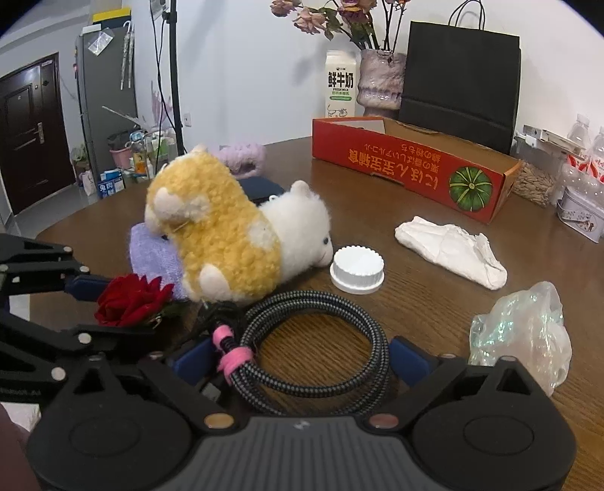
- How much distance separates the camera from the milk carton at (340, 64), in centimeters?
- About 50.9 cm from the camera.
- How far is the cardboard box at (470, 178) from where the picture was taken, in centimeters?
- It's roughly 28.5 cm from the lens.
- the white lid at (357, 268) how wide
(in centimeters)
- Looks like 3.9 cm.
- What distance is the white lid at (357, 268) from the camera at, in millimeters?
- Looks like 195 mm.
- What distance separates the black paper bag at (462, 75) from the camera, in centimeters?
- That's 38.4 cm.
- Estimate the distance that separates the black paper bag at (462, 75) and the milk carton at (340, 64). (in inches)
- The distance is about 10.9 in.
